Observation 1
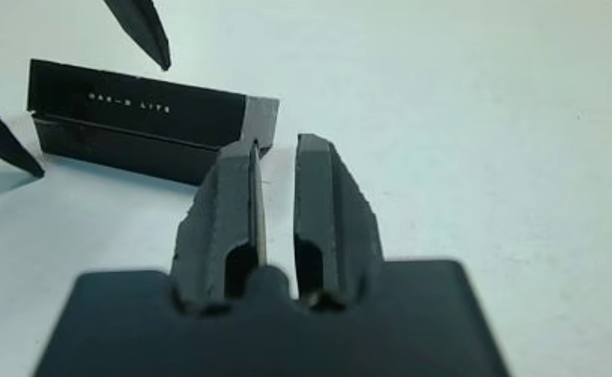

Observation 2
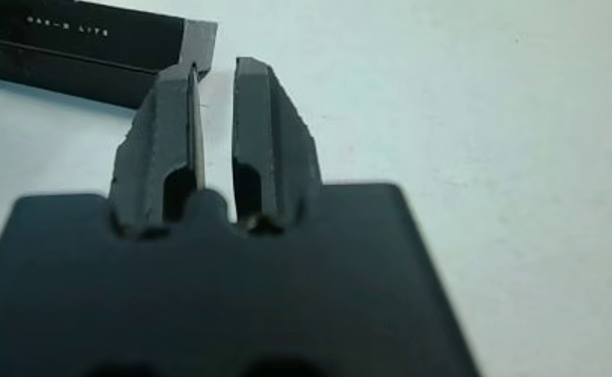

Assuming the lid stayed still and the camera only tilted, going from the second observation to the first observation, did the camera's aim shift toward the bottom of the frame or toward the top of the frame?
toward the top of the frame
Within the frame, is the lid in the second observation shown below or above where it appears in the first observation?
above
